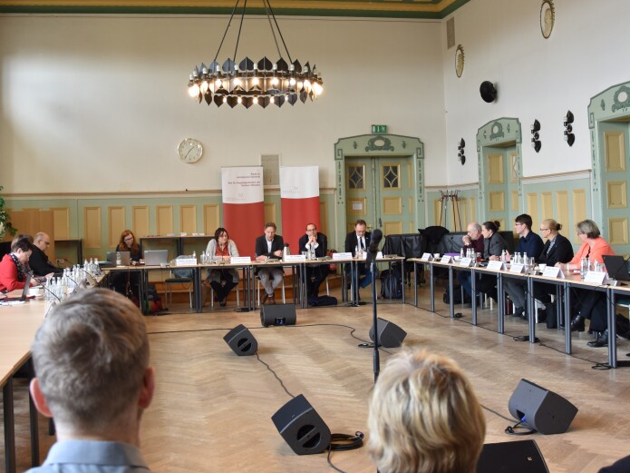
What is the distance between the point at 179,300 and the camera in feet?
38.3

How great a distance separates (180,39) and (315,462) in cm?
1014

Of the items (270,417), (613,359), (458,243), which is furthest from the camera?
(458,243)

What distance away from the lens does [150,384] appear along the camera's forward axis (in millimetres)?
1320

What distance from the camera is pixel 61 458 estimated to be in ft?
3.82

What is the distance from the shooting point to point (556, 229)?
26.2 ft

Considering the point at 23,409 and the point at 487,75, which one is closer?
the point at 23,409

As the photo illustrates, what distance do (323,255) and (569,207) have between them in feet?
11.4

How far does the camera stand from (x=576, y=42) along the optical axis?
9478 mm

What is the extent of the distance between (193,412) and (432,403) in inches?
147

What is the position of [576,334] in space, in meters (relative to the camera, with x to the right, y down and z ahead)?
(2.75, 1.03, 7.55)

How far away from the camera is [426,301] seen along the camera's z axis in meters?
10.6

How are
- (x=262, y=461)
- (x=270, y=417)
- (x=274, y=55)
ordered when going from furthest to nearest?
1. (x=274, y=55)
2. (x=270, y=417)
3. (x=262, y=461)

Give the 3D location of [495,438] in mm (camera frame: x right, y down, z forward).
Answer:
(1045, 1167, 4161)

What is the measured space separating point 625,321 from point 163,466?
18.2 feet

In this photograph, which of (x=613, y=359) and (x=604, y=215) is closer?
(x=613, y=359)

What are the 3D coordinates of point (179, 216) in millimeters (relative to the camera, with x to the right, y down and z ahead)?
(-2372, -350, 12431)

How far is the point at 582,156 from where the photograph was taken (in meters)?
9.40

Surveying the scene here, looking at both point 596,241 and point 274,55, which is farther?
point 274,55

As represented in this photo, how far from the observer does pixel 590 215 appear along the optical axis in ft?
30.6

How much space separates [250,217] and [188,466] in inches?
348

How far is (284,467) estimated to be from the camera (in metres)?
3.78

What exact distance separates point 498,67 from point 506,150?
135 cm
